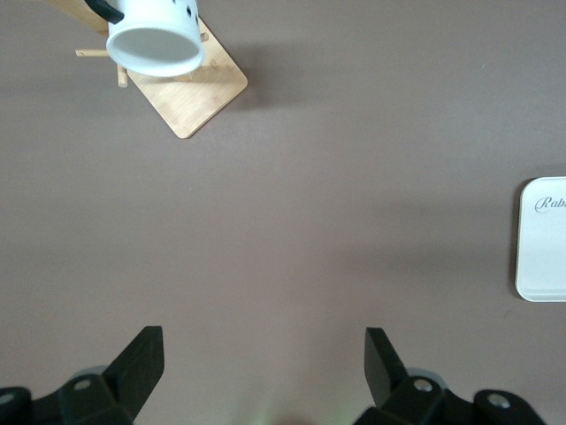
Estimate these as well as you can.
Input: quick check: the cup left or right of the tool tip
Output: left
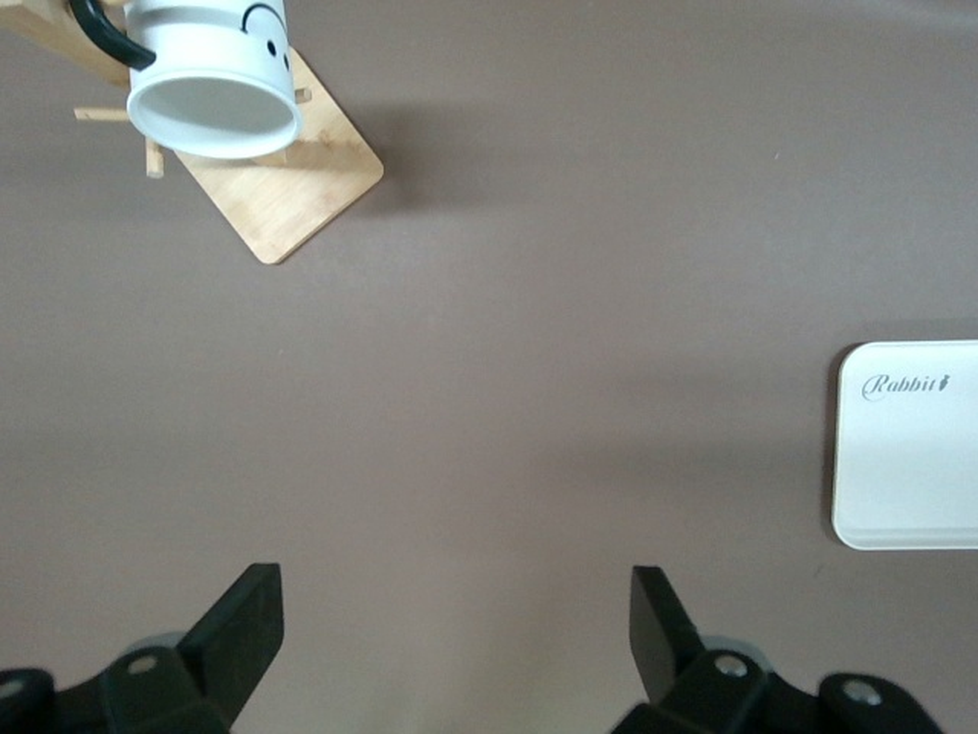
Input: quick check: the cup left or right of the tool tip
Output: left
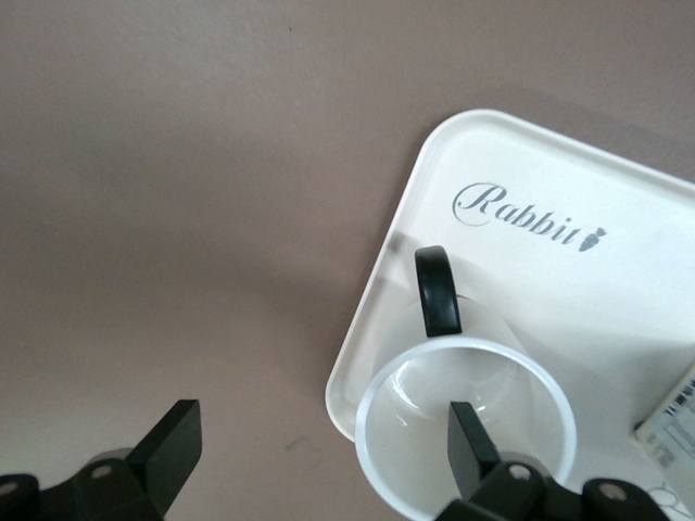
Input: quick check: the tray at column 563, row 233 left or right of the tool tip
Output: right
